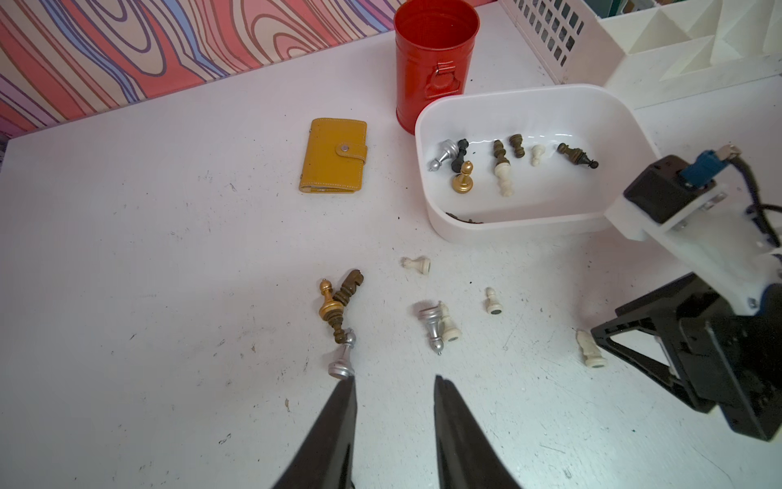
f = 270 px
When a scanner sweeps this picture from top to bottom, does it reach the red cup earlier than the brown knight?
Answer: yes
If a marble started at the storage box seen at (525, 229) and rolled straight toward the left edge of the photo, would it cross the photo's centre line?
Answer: yes
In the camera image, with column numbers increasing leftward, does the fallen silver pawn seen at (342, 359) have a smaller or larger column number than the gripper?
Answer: larger
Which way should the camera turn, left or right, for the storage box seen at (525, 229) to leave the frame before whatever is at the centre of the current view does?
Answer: left
